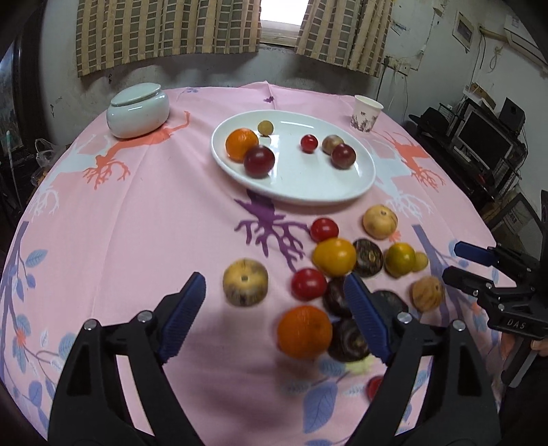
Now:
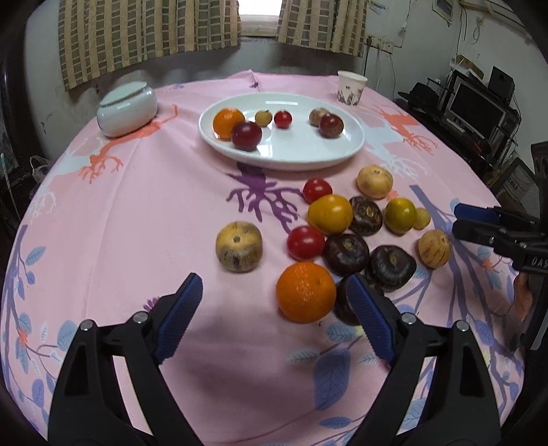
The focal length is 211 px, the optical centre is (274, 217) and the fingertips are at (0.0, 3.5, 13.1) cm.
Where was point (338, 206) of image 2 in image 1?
[344, 251]
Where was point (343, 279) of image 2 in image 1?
[340, 320]
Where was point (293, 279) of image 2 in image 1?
[294, 320]
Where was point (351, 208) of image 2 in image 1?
[355, 252]
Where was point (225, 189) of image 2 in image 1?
[234, 218]
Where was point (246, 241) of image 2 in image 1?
[253, 281]
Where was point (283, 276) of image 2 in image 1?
[284, 316]
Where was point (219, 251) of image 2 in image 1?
[226, 288]
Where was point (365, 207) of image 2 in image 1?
[368, 251]
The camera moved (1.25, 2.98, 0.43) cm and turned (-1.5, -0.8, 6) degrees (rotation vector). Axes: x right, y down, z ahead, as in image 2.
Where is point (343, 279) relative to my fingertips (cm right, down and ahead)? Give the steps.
Match in image 1: (340, 320)
Lens distortion: too large to triangulate
Depth ≈ 15.7 cm
Right of the camera ≈ 5.5 cm
Down from the camera ≈ 4.9 cm
Offset = (right, down, depth) − fingertips = (5.5, 4.9, 15.7) − (0.0, 3.5, 13.1) = (5.5, 1.4, 2.6) cm
Between the fingers? no
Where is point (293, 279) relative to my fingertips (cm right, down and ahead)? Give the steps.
Match in image 1: (294, 320)
Lens distortion: too large to triangulate
Depth ≈ 13.6 cm
Right of the camera = (x − centre x) × depth ÷ focal length = (293 − 274) × 13.6 ÷ 211 = 1.2 cm
Down from the camera = (y − centre y) × depth ÷ focal length = (279 − 217) × 13.6 ÷ 211 = 4.0 cm
Offset = (right, down, depth) − fingertips = (1.2, 4.0, 13.6) − (0.0, 3.5, 13.1) = (1.2, 0.5, 0.5) cm
Between the fingers? yes
